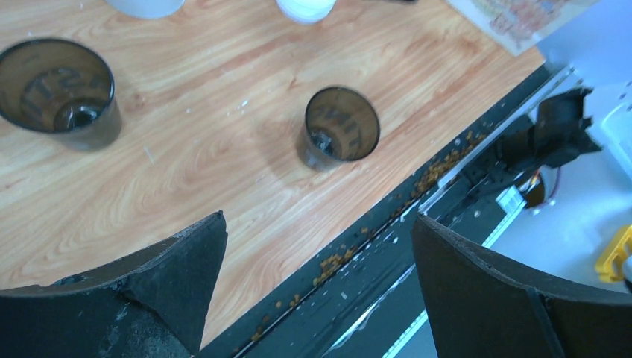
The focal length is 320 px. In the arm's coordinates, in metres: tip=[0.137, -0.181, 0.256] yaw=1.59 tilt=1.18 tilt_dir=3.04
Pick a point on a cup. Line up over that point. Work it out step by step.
Cup: at (58, 102)
Going straight down, the gripper lands at: (255, 250)
Gap right in the picture: about -0.218 m
Gap up in the picture: about 0.143 m
Picture right, in the arm's axes = (cos(yaw), sin(yaw)) = (cos(1.59), sin(1.59)) = (-0.019, 1.000)
Picture up, in the arm's axes = (-sin(yaw), cos(yaw)) = (-1.000, -0.019)
Move = gap right * picture right + gap up * picture up = -0.218 * (-0.019, 1.000) + 0.143 * (-1.000, -0.019) = (-0.139, -0.221) m
New position = tip + move = (0.137, -0.181) + (-0.139, -0.221) = (-0.002, -0.402) m
Length of the move = sqrt((-0.139)^2 + (-0.221)^2) = 0.261 m
Already lined up (within 0.02 m)? 0.261 >= 0.02, so no
